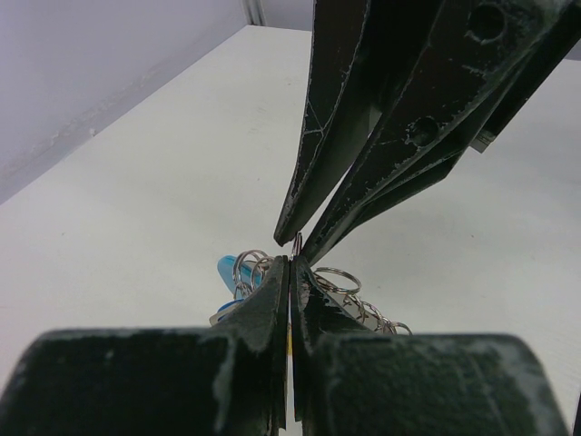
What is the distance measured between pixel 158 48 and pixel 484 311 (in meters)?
0.688

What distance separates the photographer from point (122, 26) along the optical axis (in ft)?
1.960

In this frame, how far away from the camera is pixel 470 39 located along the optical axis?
3.04 inches

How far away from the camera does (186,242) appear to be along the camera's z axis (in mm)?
407

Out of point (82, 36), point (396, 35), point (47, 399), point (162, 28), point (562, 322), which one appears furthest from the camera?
point (162, 28)

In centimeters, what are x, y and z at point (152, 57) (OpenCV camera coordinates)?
(-27.2, -30.1, 66.3)

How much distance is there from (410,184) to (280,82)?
0.503 meters

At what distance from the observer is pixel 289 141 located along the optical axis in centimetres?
49.3

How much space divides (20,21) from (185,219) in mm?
371

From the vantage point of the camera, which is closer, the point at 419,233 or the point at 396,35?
the point at 396,35

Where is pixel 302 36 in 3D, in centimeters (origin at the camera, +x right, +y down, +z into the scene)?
(1.4, -35.9, 70.2)

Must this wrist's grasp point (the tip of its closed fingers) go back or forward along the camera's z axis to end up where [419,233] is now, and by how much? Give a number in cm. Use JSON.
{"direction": "forward", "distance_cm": 21.0}

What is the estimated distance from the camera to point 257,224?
1.328 ft

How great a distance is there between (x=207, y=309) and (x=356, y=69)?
29.4 cm

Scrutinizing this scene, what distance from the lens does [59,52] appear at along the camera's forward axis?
1.753 feet

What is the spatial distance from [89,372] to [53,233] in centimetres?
51.9

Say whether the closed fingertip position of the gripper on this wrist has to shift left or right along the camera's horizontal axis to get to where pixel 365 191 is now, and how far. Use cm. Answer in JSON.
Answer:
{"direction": "right", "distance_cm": 2.6}

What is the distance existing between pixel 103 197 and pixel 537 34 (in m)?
0.523

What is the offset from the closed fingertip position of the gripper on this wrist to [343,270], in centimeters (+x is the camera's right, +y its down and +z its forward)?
(4.9, 3.3, 19.8)

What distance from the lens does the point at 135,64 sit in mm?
640

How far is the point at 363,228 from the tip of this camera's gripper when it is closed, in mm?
238

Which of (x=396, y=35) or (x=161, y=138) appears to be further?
(x=161, y=138)

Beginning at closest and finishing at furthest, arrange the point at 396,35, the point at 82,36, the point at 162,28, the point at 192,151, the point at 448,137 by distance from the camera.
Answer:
the point at 396,35
the point at 448,137
the point at 192,151
the point at 82,36
the point at 162,28

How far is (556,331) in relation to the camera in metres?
0.278

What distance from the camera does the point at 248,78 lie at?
24.86 inches

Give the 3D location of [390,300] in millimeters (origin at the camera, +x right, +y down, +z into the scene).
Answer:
(86, 75, 320)
